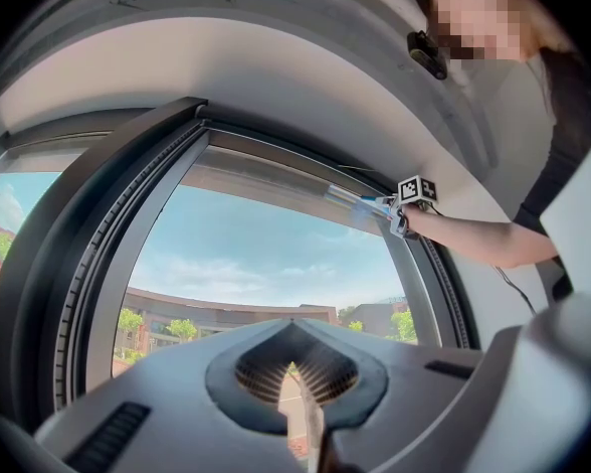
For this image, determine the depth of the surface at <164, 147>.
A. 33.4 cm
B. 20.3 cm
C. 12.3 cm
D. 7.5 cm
B
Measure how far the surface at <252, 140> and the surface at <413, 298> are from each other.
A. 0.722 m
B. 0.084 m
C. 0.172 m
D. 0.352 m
A
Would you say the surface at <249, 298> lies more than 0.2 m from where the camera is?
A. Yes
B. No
A
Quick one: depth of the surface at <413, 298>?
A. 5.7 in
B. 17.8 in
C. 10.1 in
B
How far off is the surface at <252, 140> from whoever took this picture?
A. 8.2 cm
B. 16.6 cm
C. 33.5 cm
C
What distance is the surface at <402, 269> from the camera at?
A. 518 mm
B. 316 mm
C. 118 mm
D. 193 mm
A
